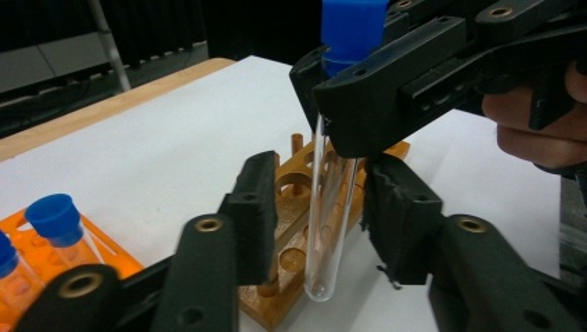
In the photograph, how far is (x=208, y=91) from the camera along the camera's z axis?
0.46m

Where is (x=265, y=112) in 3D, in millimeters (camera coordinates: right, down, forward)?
(-39, -75, 416)

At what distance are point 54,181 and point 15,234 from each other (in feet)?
0.42

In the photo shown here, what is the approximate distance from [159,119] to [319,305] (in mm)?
317

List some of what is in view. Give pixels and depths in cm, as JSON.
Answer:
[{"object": "blue cap", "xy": [355, 29], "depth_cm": 7.9}]

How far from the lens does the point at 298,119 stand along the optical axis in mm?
402

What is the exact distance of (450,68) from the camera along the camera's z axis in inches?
3.07

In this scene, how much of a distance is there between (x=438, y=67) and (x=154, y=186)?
0.936 ft

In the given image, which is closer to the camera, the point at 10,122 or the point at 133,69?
the point at 10,122

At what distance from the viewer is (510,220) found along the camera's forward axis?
0.885ft

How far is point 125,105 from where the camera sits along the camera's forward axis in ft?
1.53

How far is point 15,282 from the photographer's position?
0.12 m

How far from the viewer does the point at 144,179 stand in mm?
307

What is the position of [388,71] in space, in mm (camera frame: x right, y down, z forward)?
(23, -23, 72)

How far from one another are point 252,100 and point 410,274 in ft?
1.31

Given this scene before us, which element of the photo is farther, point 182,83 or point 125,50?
point 125,50

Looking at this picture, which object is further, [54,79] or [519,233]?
[54,79]

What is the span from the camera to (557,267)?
23.3 centimetres
